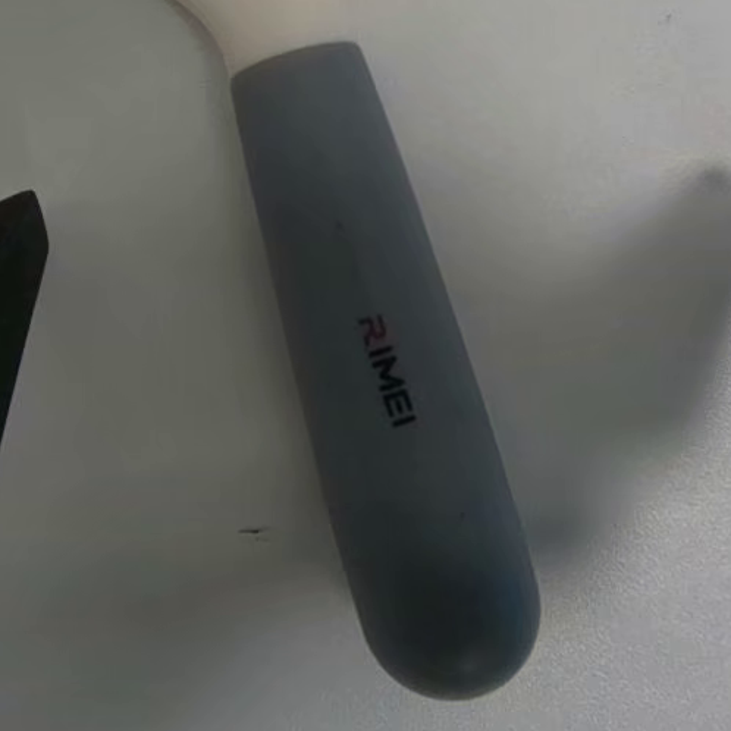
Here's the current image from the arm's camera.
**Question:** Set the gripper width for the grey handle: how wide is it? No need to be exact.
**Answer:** 2 centimeters

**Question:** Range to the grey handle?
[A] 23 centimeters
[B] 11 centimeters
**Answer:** B

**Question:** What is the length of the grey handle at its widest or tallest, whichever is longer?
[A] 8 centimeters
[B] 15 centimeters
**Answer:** A

